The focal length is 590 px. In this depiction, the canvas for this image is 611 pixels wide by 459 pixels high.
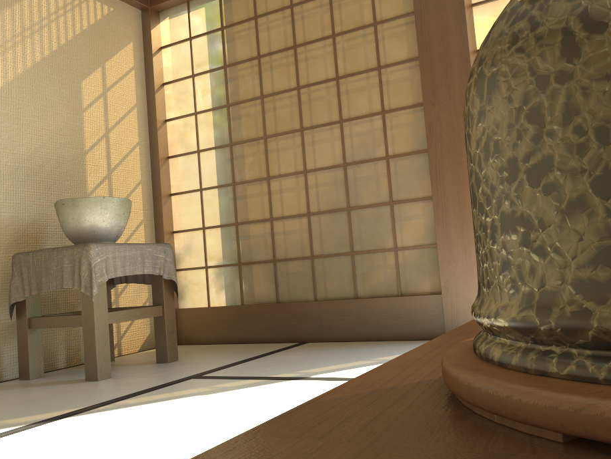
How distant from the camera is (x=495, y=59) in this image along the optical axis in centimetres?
20

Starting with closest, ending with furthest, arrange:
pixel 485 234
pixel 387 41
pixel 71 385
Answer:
1. pixel 485 234
2. pixel 71 385
3. pixel 387 41

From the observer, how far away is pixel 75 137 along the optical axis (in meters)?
3.38

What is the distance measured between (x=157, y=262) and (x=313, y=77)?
141cm

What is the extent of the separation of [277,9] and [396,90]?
959 mm

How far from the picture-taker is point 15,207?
3.00 metres

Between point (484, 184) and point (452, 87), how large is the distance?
292 cm

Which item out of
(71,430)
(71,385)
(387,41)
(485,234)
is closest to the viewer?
(485,234)

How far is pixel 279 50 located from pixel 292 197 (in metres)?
0.89

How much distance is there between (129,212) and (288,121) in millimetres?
1118

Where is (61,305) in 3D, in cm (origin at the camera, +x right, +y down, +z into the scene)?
(-131, 41, 318)

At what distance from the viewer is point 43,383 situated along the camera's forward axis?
2.59m

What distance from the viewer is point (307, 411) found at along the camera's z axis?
21cm

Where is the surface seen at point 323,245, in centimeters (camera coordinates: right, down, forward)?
(11, 9, 339)

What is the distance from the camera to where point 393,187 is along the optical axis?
10.5ft

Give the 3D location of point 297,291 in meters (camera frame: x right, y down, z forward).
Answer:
(-0.05, 0.36, 3.46)

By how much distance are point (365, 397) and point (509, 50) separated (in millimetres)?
136

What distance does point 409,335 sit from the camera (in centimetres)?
308

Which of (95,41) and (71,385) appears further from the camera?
(95,41)

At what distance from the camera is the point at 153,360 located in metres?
3.07

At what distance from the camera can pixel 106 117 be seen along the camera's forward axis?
3606 millimetres

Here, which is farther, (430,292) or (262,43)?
(262,43)
